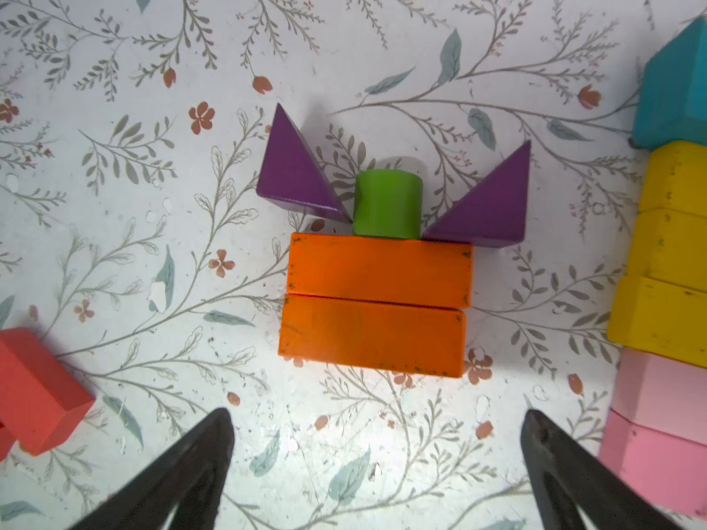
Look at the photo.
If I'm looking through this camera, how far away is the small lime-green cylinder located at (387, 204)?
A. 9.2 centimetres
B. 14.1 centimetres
B.
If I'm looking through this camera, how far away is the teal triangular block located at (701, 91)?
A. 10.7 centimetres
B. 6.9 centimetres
A.
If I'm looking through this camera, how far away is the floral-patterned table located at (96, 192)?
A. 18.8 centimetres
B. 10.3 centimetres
A.
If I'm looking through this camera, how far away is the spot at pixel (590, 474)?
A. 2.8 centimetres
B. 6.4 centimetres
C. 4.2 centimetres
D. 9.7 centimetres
B.
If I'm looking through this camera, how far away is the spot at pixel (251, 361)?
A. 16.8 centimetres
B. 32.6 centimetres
A.
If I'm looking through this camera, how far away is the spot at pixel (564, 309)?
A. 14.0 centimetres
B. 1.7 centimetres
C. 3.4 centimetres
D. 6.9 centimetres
A.
